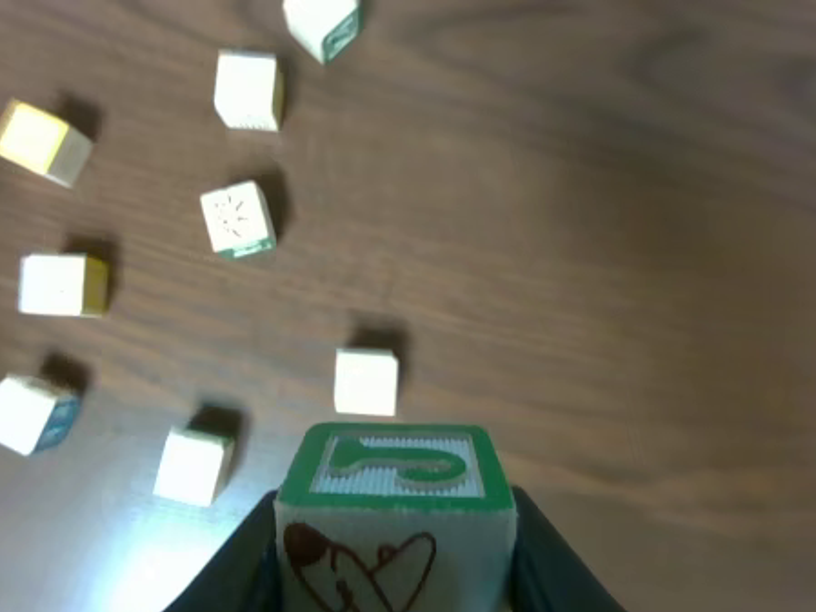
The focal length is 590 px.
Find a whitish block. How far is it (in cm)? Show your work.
Position in the image: (395, 502)
Edges: (277, 538), (515, 538)
Size in the image = 515 − 277 = 238 px
Physical size ≈ 3.1 cm
Distance = focal length × physical size / size in the image = 590 × 3.1 / 238 = 7.7 cm
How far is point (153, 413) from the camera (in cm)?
33.3
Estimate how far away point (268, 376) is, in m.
0.335
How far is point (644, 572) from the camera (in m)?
0.336
